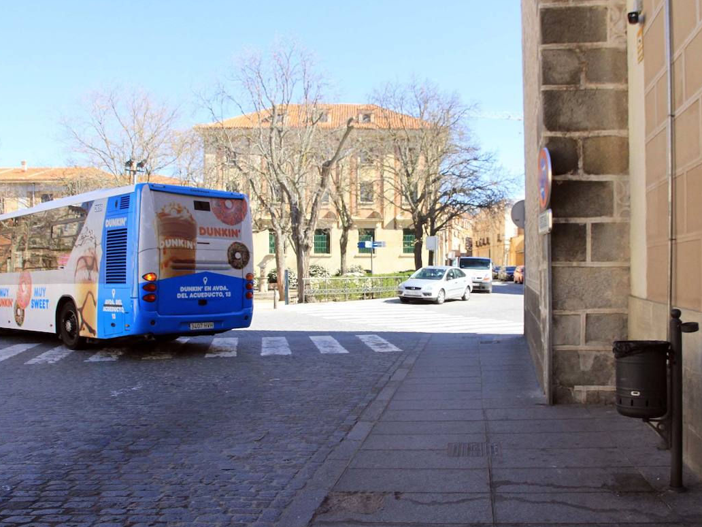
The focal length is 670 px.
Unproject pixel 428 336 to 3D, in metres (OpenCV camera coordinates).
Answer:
(1.78, 1.68, 15.33)

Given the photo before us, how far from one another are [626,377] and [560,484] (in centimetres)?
84

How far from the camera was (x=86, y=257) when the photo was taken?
1250 cm

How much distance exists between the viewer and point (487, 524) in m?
3.70

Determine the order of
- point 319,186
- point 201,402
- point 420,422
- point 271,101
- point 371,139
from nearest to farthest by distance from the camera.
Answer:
point 420,422, point 201,402, point 271,101, point 319,186, point 371,139

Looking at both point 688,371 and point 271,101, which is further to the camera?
point 271,101

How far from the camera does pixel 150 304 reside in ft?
37.4

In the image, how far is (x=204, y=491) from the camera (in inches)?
181

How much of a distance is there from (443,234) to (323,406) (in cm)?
4936

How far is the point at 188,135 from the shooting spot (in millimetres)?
36406

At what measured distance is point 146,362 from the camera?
11784 millimetres

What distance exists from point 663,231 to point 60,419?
6.11 meters

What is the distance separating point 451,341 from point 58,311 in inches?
311

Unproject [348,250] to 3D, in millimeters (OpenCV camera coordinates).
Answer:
(-168, -1064, 54100)

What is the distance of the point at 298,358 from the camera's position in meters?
11.8

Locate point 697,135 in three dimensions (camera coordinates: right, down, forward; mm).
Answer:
(2266, -835, 4260)

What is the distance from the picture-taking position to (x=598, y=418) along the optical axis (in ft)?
20.0

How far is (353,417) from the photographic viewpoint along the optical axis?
6938 millimetres

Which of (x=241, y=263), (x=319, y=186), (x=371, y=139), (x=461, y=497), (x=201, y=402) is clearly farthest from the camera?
(x=371, y=139)

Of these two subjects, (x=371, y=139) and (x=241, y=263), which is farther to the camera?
(x=371, y=139)

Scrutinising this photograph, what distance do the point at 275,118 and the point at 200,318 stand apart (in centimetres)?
1816

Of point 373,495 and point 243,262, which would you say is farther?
point 243,262

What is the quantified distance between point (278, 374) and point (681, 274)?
657 cm
